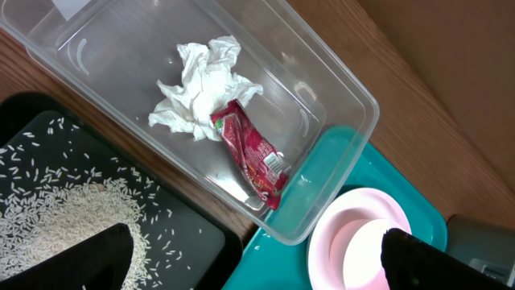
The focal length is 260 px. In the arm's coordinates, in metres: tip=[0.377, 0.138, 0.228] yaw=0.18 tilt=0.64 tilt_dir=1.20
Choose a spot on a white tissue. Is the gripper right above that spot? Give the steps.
White tissue: pixel (212, 87)
Going straight down, the gripper lands at: (186, 188)
Offset right in the picture: about 0.018 m
Offset up in the picture: about 0.110 m
Picture right, in the arm's axes = (cos(yaw), sin(yaw)) = (cos(0.18), sin(0.18)) = (0.984, 0.179)
Picture up, in the arm's axes = (-sin(yaw), cos(yaw)) = (-0.179, 0.984)
Move = offset right * picture right + offset up * picture up = 0.018 * (0.984, 0.179) + 0.110 * (-0.179, 0.984) = (-0.002, 0.111) m
New position = tip + move = (0.377, 0.138) + (-0.002, 0.111) = (0.375, 0.249) m
Distance to move = sqrt((-0.002)^2 + 0.111^2) = 0.111 m
Lined up (within 0.02 m)? 0.111 >= 0.02, so no
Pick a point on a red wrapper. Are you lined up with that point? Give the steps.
Red wrapper: pixel (254, 153)
Going straight down, the gripper lands at: (186, 188)
Offset right in the picture: about 0.074 m
Offset up in the picture: about 0.041 m
Picture right, in the arm's axes = (cos(yaw), sin(yaw)) = (cos(0.18), sin(0.18)) = (0.984, 0.179)
Picture up, in the arm's axes = (-sin(yaw), cos(yaw)) = (-0.179, 0.984)
Move = offset right * picture right + offset up * picture up = 0.074 * (0.984, 0.179) + 0.041 * (-0.179, 0.984) = (0.065, 0.054) m
New position = tip + move = (0.377, 0.138) + (0.065, 0.054) = (0.442, 0.192) m
Distance to move = sqrt(0.065^2 + 0.054^2) = 0.085 m
Lined up (within 0.02 m)? 0.085 >= 0.02, so no
